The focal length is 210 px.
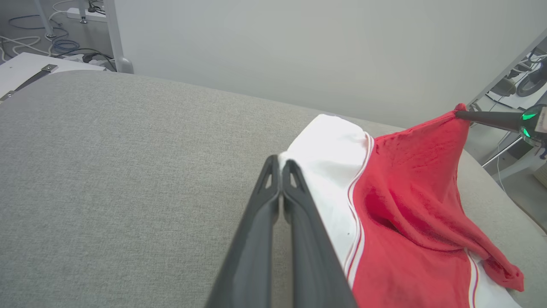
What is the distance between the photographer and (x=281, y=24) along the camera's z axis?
0.56m

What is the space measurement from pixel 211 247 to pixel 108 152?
0.18 metres

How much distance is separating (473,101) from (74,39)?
185.1 cm

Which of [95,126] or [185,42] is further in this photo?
[185,42]

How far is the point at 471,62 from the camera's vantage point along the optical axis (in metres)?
0.63

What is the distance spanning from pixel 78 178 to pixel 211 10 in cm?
49.7

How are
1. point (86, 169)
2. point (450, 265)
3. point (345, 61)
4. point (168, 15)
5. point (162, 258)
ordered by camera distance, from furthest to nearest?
point (345, 61), point (168, 15), point (450, 265), point (86, 169), point (162, 258)

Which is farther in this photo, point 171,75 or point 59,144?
point 171,75

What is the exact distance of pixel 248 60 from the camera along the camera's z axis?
633 millimetres

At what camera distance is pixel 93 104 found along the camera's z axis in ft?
1.06

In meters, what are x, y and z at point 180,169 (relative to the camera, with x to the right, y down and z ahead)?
(-0.125, 0.031, 0.280)

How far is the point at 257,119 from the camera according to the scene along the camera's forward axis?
0.40 metres

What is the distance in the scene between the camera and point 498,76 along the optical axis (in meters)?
0.66

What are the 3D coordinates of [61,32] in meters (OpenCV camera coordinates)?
(-1.152, -0.620, 1.066)

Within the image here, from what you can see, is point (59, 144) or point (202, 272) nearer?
point (202, 272)

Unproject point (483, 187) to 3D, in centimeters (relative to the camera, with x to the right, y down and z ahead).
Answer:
(50.9, 10.0, 48.6)

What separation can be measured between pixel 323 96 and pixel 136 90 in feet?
1.81

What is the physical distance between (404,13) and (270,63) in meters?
0.38

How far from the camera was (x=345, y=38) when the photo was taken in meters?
0.58

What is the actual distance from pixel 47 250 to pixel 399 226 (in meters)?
0.41

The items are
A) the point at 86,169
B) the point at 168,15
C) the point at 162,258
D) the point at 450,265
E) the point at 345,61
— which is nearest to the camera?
the point at 162,258

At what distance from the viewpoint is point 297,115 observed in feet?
1.50

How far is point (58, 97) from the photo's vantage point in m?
0.32
